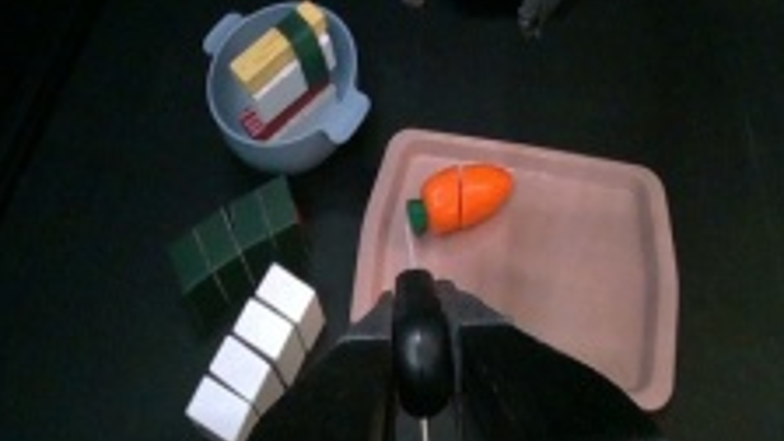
Give me the direct distance from the plastic-looking orange carrot @ <456, 197> to the pink tray @ <579, 257>. 0.094 meters
How long does the plastic-looking orange carrot measure from end to end? 0.060 meters
How far into the scene is the pink tray, counting from the camera? 0.393 meters
